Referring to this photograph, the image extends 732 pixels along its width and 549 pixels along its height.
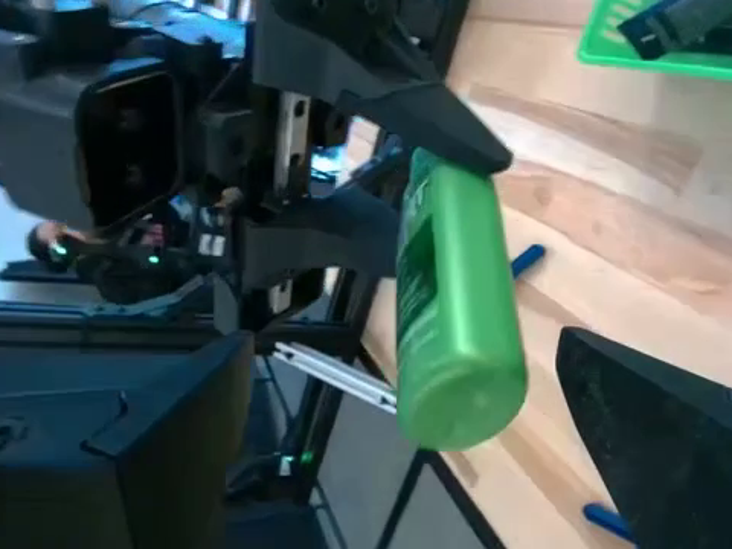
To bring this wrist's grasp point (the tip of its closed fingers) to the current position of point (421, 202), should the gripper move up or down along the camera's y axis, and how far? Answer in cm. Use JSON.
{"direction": "up", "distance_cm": 3.8}

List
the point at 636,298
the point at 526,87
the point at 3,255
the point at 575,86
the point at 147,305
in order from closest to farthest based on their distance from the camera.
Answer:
1. the point at 636,298
2. the point at 575,86
3. the point at 526,87
4. the point at 147,305
5. the point at 3,255

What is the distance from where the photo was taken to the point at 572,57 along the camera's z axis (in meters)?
0.36

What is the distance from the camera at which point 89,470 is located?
0.178 feet

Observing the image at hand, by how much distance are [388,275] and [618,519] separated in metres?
0.24

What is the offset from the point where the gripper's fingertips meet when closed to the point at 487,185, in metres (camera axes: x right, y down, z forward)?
(0.022, -0.042, 0.025)

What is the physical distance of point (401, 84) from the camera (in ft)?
0.46

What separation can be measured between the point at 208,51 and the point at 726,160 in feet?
0.89

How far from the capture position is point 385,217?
0.19 metres

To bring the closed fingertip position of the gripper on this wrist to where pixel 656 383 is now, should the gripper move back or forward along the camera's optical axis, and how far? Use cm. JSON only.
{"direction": "back", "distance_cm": 3.3}

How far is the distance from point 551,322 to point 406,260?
0.875ft

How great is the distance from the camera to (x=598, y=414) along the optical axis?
91 millimetres

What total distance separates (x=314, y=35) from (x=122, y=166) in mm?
70

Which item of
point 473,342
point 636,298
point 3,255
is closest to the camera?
point 473,342

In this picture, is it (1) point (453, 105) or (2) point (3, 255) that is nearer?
(1) point (453, 105)

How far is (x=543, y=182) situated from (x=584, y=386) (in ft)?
1.03

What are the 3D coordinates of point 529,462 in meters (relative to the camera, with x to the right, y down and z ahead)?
(0.122, 0.140, 0.367)

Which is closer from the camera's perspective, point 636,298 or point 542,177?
point 636,298

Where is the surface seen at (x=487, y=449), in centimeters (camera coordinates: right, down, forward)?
(10.0, 14.3, 40.7)

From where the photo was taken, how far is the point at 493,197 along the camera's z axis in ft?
0.43

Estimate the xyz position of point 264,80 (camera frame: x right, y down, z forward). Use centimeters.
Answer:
(-3.0, -5.8, 14.9)

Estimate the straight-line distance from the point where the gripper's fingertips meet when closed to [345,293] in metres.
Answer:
0.52

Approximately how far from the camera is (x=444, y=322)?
10.1 cm

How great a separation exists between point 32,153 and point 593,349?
15.5cm

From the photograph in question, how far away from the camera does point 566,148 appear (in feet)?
1.19

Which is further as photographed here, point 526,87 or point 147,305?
point 147,305

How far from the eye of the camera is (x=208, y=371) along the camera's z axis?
0.08 meters
